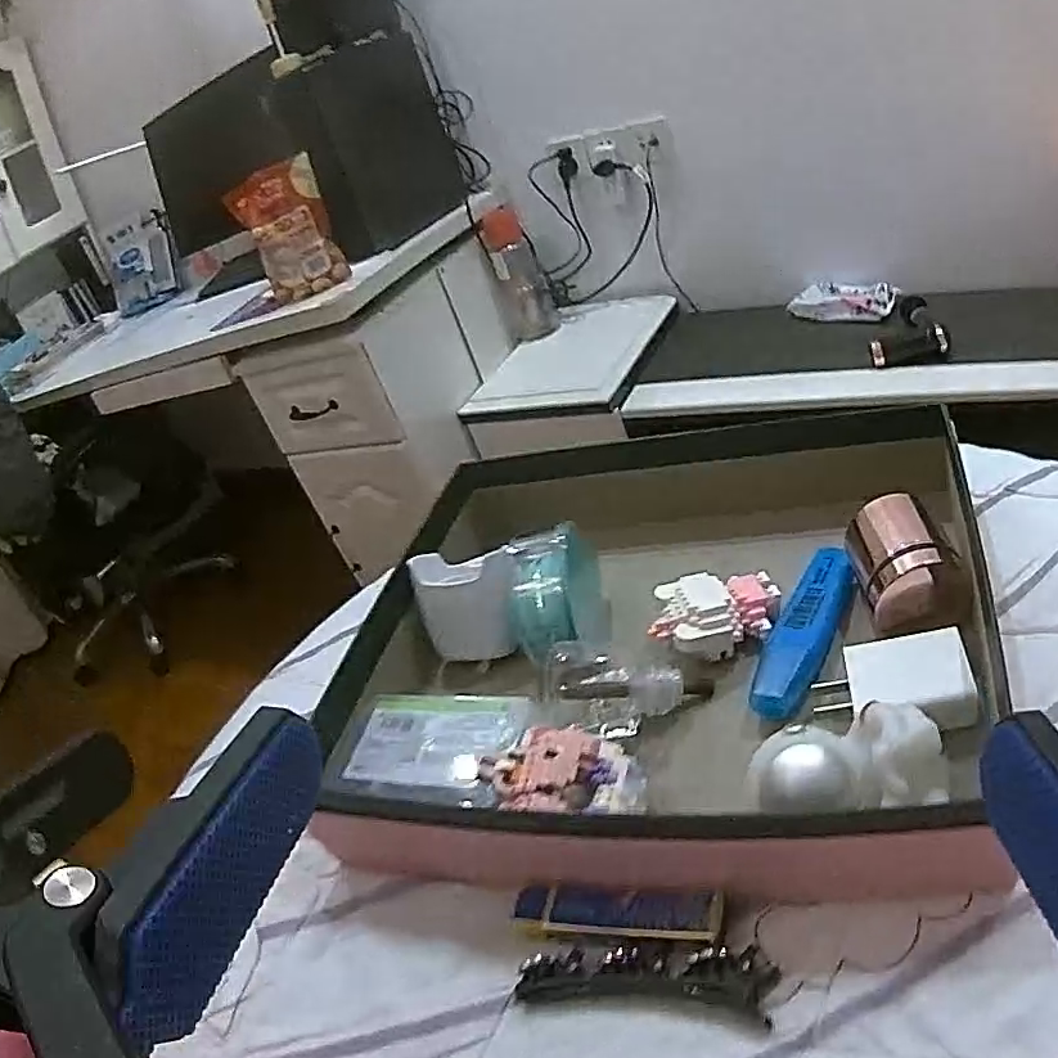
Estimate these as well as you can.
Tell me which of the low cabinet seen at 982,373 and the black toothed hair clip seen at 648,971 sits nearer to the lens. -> The black toothed hair clip, I think.
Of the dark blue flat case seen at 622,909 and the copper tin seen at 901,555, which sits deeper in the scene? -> The copper tin is the farther one.
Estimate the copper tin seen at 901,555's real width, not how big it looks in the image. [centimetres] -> Roughly 4.3 centimetres.
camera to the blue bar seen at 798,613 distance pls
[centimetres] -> Maybe 34.2 centimetres.
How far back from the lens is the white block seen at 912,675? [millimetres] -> Maybe 289 millimetres.
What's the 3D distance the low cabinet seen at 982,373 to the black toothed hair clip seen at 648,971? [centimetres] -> Around 102.5 centimetres, point to point.
